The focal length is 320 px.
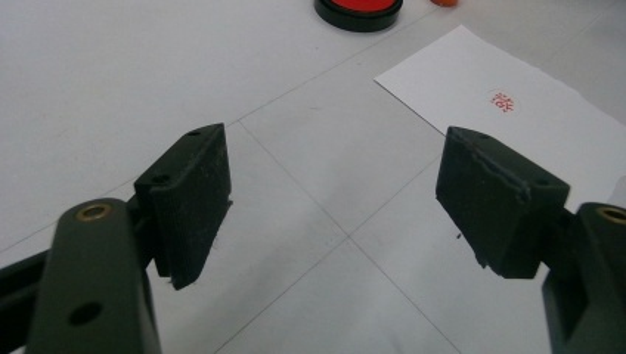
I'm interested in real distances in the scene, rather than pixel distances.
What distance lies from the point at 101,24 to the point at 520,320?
0.304 metres

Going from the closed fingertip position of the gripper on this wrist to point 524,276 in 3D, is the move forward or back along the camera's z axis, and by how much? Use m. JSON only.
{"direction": "back", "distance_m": 0.025}

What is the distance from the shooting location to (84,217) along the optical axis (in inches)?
2.85

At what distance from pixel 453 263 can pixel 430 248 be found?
13mm

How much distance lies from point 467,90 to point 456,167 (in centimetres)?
14.1

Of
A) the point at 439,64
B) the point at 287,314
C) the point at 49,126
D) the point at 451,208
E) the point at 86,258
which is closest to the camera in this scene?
the point at 86,258

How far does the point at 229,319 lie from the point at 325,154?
0.313ft

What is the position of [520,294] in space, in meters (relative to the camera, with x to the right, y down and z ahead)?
(0.096, 0.054, 0.147)

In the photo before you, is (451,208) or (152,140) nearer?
(451,208)

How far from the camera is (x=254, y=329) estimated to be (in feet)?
0.427

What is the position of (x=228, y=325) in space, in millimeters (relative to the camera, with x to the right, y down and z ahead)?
(-35, 60, 130)

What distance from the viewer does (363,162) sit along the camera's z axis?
17.8 centimetres

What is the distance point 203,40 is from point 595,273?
23.5cm

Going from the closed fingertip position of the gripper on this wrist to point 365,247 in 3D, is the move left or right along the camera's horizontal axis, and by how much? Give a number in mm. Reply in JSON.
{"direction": "right", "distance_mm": 20}

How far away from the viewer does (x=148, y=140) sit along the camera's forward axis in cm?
17.4

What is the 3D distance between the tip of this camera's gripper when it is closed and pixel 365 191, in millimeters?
66

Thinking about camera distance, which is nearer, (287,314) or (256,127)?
(287,314)

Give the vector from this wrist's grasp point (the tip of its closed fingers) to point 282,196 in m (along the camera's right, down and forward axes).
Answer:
(-0.020, 0.015, 0.055)

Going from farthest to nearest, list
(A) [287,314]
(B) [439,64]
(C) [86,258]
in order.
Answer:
(B) [439,64] > (A) [287,314] > (C) [86,258]

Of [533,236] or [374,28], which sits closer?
[533,236]

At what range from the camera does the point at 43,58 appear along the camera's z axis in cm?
19.9

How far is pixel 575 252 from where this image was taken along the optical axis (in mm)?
68

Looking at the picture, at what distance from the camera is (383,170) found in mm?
177

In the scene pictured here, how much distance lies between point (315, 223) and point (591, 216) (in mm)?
107

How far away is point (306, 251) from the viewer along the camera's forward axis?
149 millimetres

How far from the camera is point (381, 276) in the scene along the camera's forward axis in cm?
14.6

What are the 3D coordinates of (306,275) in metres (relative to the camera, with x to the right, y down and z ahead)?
(-0.003, 0.044, 0.143)
